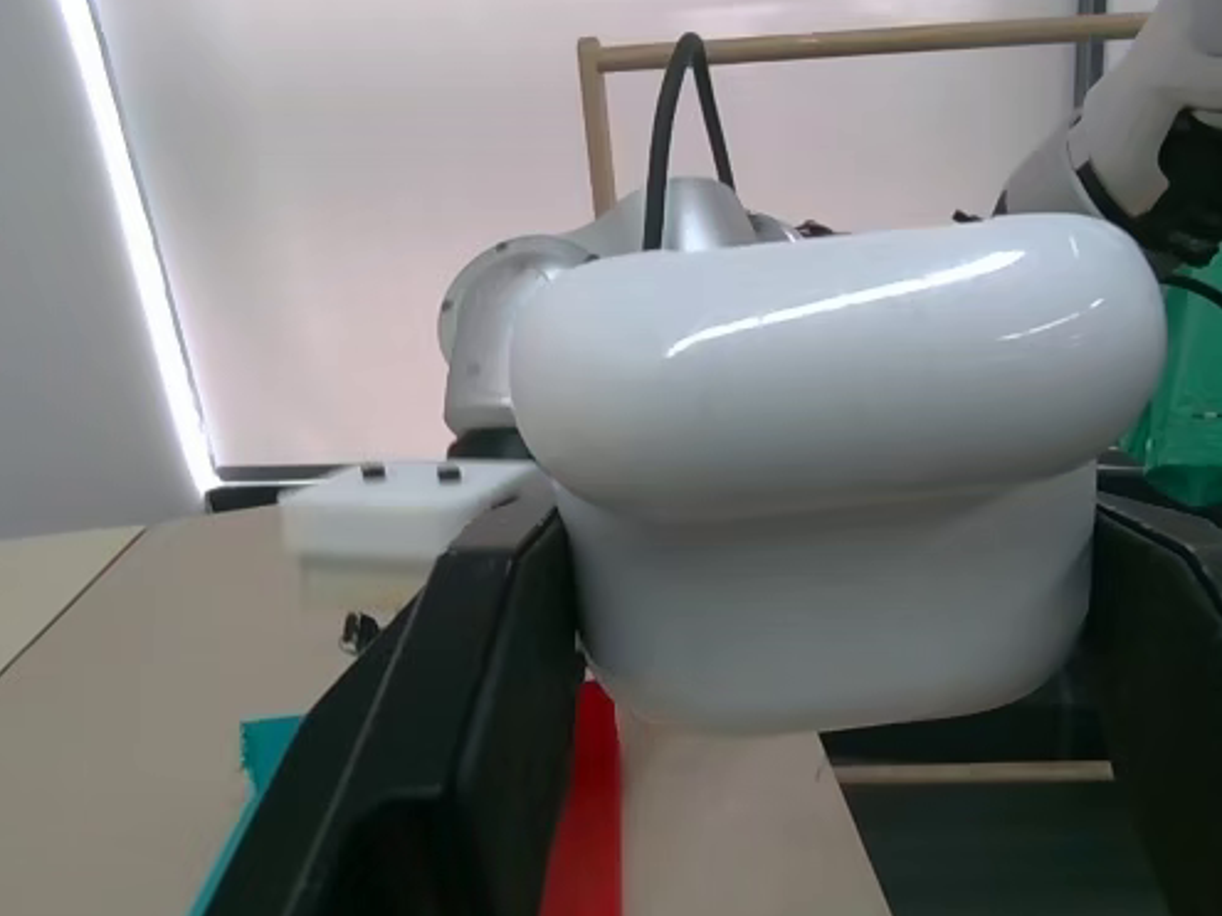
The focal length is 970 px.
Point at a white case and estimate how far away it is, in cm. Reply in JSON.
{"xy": [833, 480], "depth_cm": 7.7}
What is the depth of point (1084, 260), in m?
0.075
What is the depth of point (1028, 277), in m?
0.074
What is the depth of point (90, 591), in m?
0.574
